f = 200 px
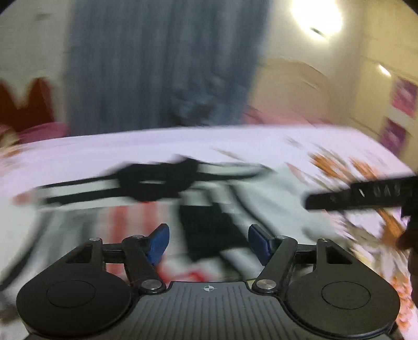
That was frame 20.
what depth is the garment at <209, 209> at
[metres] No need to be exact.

about 0.3 m

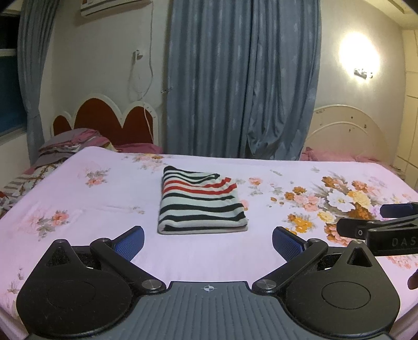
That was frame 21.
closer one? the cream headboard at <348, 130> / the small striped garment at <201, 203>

the small striped garment

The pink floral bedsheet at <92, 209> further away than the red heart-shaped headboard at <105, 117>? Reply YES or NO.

NO

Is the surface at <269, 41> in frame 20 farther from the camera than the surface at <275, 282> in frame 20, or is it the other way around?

the surface at <269, 41> in frame 20

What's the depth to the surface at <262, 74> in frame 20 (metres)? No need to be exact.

about 1.4 m

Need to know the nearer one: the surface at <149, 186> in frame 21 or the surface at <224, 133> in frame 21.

the surface at <149, 186> in frame 21

